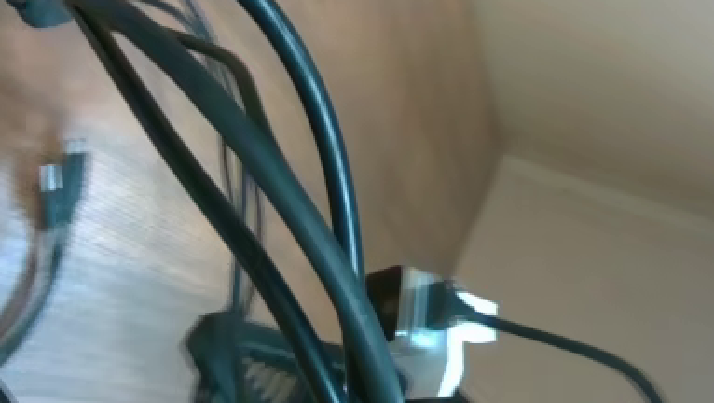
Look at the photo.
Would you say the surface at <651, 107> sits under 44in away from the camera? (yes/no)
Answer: Yes
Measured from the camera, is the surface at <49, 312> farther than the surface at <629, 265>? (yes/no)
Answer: No
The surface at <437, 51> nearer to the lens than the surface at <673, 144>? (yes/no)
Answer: Yes
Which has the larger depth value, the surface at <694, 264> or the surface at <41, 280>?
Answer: The surface at <694, 264>
